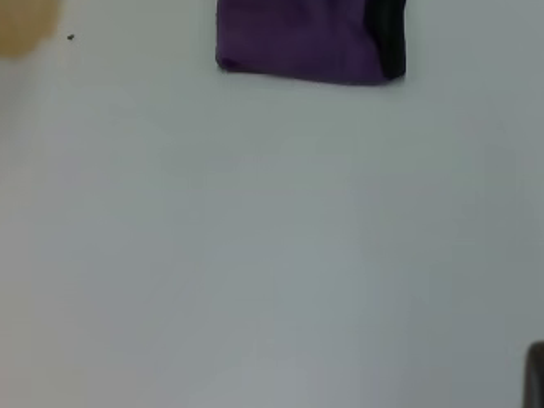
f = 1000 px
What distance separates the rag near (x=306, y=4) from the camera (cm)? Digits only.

59.6

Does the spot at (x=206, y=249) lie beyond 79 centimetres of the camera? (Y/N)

N

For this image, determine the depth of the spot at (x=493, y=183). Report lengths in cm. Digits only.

54.6

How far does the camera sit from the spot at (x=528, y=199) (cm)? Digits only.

54.0

